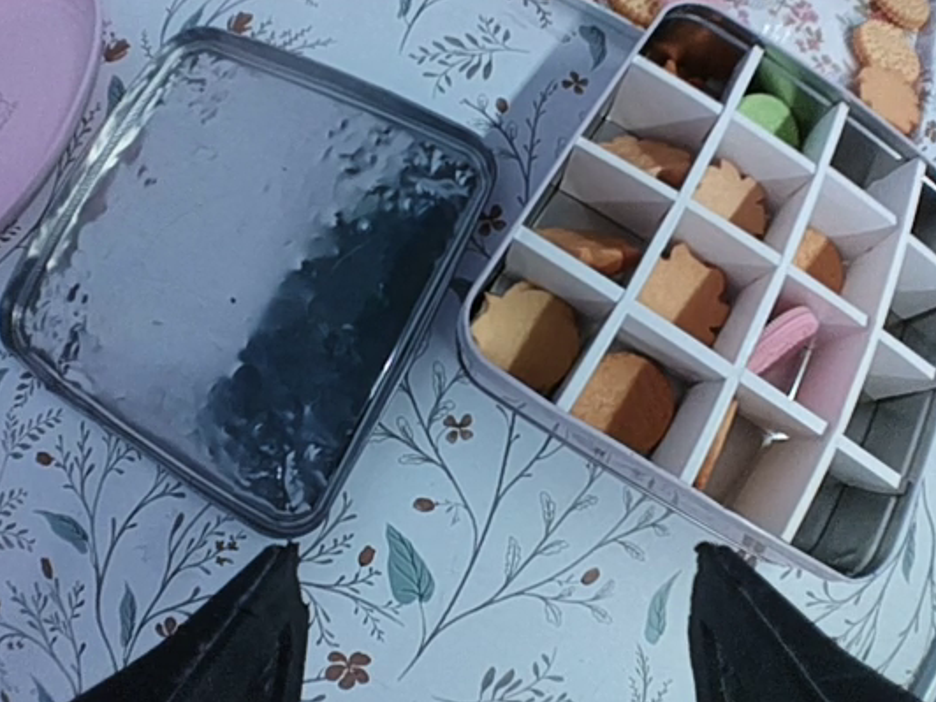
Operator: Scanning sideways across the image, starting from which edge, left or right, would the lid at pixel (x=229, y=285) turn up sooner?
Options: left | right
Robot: left
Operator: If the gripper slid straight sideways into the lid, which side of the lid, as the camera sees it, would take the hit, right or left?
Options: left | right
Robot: right
